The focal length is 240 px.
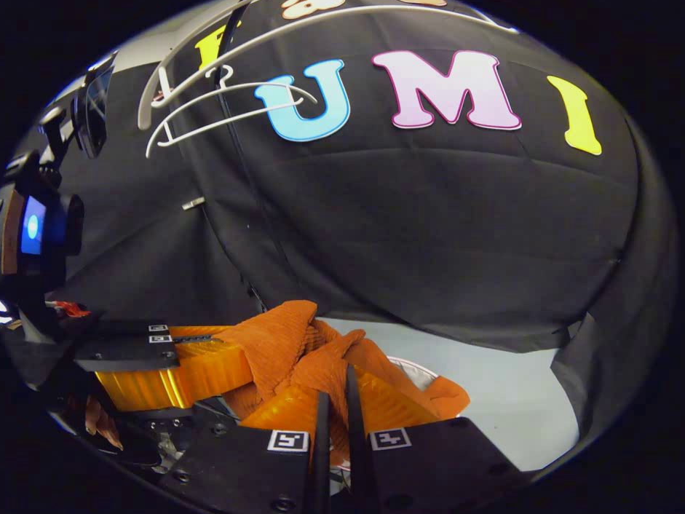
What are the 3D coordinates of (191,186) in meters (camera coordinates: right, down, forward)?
(-0.679, -0.375, 0.851)

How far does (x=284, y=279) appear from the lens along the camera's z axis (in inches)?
46.65

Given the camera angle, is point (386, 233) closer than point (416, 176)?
No

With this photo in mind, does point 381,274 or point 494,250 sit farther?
point 381,274

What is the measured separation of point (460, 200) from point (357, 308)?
927 millimetres

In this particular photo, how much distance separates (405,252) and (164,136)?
113.8 cm

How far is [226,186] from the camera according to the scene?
0.871 metres

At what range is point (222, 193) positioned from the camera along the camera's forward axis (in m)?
0.897

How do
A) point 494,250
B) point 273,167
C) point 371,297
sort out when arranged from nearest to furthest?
point 494,250 < point 273,167 < point 371,297

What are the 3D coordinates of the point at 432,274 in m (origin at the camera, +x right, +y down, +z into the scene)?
(0.345, 0.072, 0.846)

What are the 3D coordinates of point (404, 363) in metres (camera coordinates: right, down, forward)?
(0.167, 0.318, 0.542)

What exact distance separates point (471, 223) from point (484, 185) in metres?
0.147

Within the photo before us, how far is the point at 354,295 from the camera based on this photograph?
3.950 feet

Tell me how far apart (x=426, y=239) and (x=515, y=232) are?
30.9cm

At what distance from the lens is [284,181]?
30.55 inches

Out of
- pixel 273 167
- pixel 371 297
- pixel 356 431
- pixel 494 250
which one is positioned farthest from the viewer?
pixel 371 297

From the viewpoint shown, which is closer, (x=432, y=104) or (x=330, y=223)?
(x=432, y=104)

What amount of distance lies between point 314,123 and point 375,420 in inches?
29.12

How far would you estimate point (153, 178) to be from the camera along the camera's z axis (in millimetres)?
693

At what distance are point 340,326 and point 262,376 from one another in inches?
50.97

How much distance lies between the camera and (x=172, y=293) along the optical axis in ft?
2.983

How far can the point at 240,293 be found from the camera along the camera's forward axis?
1217 mm

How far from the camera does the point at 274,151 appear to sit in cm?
69.8
